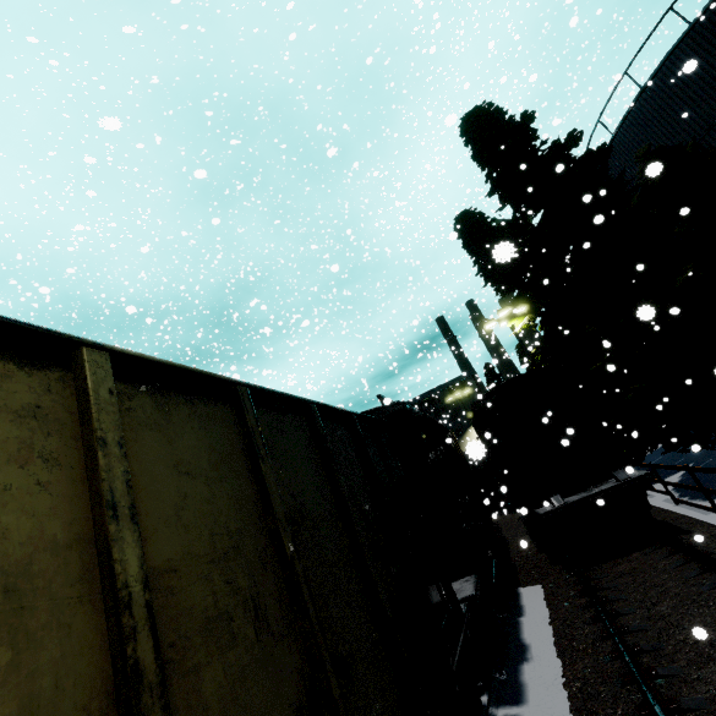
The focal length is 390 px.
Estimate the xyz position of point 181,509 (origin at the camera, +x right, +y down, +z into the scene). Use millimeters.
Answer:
(-894, 768, 1953)

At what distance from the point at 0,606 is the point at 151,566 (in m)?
0.56

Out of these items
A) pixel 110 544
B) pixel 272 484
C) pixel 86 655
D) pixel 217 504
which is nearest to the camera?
pixel 86 655

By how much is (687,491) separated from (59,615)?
16.7 meters

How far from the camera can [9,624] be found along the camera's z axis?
45.7 inches

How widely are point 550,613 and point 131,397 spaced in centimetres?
971

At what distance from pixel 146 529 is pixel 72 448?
1.56 ft

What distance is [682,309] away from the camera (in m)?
12.8

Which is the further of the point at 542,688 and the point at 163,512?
the point at 542,688

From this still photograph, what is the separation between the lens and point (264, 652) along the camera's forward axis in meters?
2.00

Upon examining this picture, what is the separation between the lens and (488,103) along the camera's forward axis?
17618mm

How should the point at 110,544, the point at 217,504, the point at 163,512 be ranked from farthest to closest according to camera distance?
the point at 217,504 > the point at 163,512 > the point at 110,544

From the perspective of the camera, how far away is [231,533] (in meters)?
2.19

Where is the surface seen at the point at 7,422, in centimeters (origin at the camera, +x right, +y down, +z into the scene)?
(-131, 24, 142)

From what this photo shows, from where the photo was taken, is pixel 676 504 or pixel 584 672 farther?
pixel 676 504

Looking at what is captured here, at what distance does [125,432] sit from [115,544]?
0.56 metres

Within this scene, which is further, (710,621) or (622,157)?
(622,157)

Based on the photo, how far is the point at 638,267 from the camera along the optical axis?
9342 mm

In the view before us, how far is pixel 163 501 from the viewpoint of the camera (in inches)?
74.0

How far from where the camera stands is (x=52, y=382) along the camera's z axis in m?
1.65

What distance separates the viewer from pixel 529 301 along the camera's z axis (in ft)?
65.1

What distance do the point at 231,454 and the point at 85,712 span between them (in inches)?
55.0

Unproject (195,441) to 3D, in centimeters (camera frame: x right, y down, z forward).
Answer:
(-96, 49, 228)
